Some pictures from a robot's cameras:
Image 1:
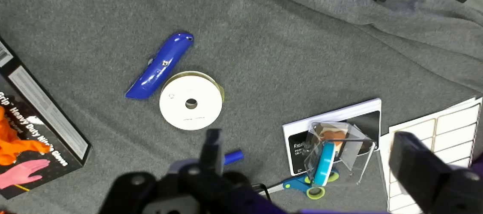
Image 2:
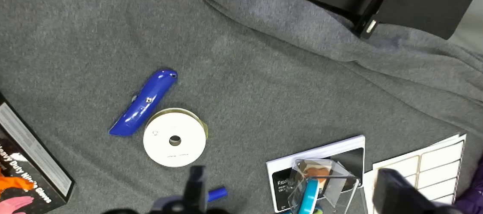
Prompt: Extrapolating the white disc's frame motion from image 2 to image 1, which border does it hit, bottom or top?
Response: Top.

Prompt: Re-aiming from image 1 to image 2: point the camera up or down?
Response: Up.

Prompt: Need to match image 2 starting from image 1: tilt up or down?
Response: Up.

